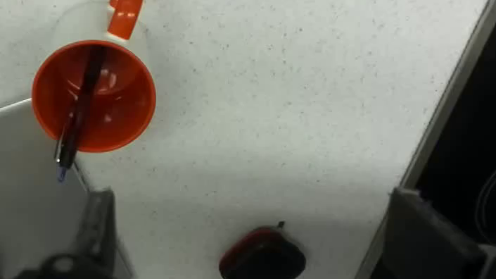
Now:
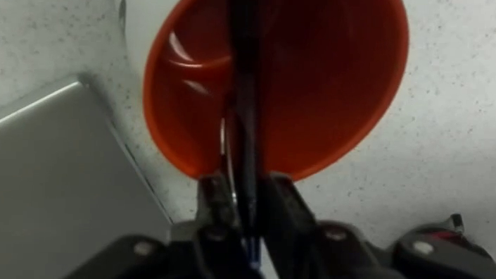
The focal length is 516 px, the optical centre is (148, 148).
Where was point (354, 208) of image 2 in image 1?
[211, 205]
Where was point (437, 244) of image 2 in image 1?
on the gripper
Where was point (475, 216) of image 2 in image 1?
[296, 225]
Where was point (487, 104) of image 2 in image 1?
[292, 148]
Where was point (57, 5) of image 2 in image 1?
[31, 55]
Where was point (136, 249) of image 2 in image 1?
on the gripper
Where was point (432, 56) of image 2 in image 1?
[251, 112]
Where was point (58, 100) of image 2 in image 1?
[25, 105]
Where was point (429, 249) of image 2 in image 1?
on the gripper
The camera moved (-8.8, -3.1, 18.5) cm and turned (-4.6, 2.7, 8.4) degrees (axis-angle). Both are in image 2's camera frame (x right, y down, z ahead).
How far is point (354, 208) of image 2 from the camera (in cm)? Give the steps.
Match in image 1: (211, 205)
Lens distortion: small
Corrected for the turn = (211, 205) rotated by (4.6, -2.7, -8.4) degrees = (191, 155)
Shift in x = 191 - 354 = -163 px
Pixels from centre = 191 - 148 = 43 px
Depth = (focal length × move right - pixels from centre × move ahead) / shift = (516 × (-8.8) - 43 × 18.5) / (-163) = (-4540.8 - 795.5) / (-163) = -5336.3 / (-163) = 32.7 cm
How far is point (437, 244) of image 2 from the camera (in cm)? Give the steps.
Match in image 1: it moves with the camera, so can't triangulate
Depth ≈ 11.8 cm
